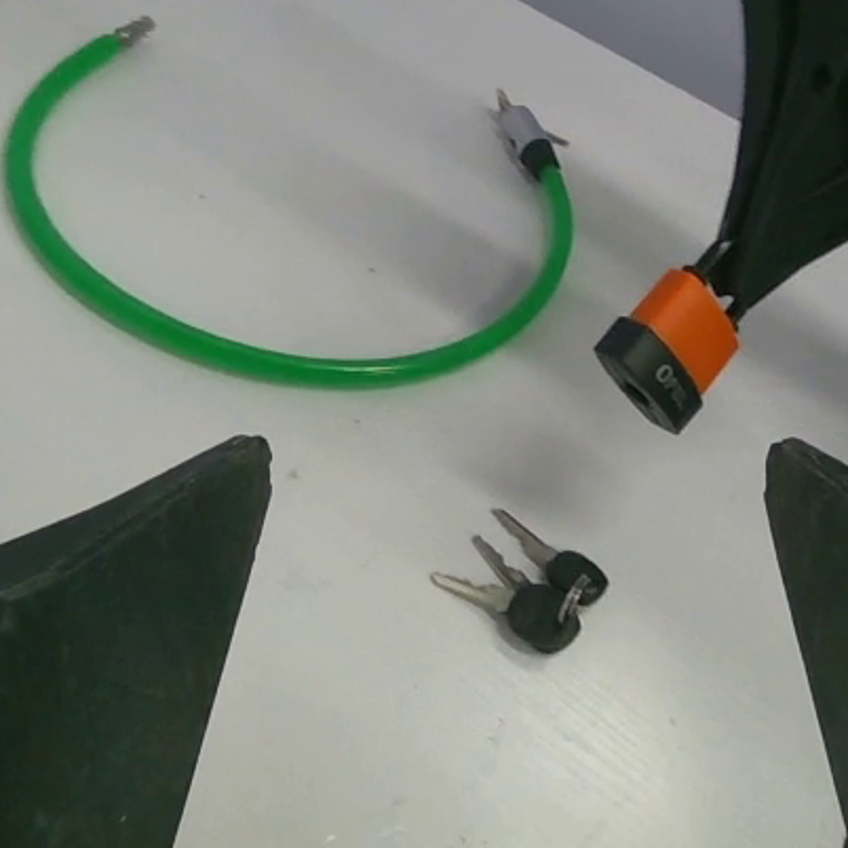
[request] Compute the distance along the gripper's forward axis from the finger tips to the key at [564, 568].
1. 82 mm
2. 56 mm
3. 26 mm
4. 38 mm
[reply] 2.
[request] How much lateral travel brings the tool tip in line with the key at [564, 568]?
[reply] 15 mm right
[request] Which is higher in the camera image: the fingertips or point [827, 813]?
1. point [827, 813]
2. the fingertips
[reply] 2.
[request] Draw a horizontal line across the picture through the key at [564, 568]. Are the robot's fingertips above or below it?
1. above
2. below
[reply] 1.
